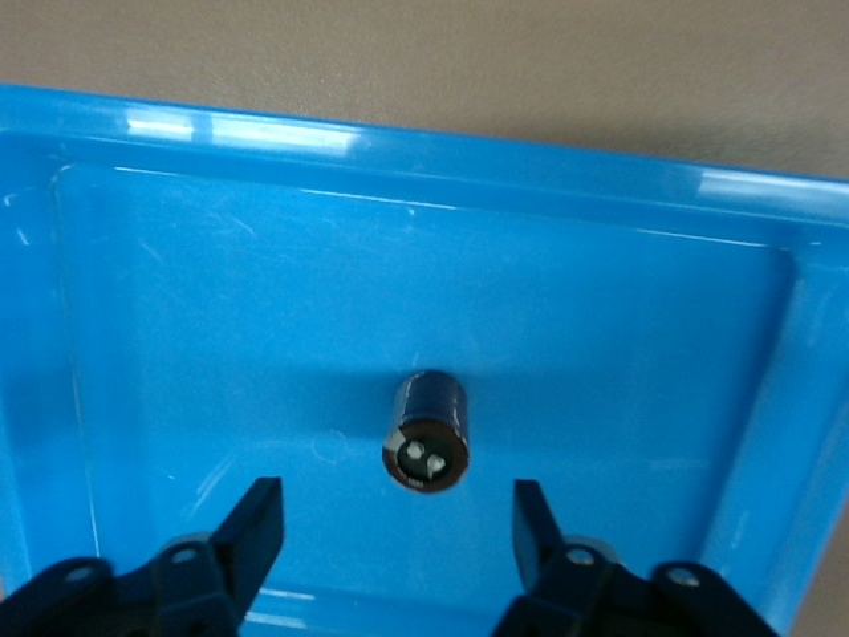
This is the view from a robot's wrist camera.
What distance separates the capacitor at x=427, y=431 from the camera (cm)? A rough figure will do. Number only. 17
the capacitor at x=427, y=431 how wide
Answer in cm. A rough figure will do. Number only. 3
